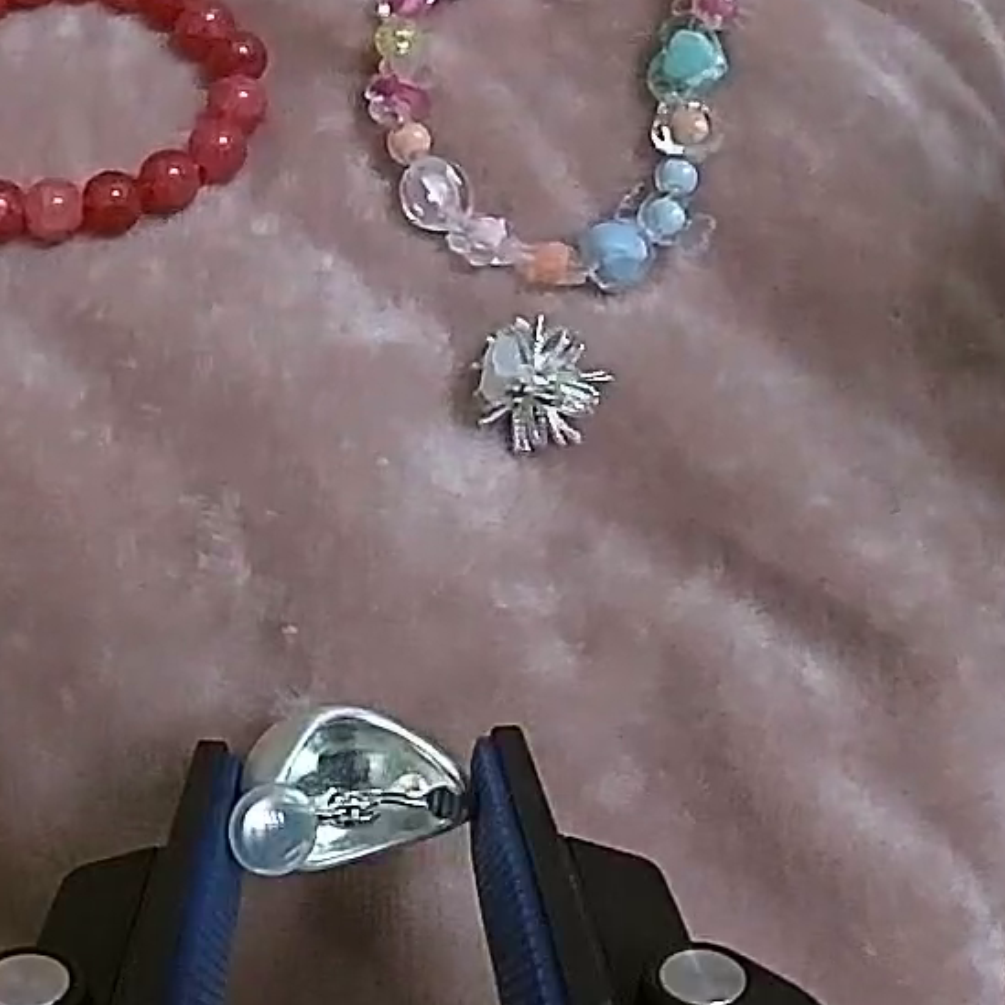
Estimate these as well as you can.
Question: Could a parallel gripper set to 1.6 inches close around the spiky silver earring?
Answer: yes

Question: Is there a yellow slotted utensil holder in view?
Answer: no

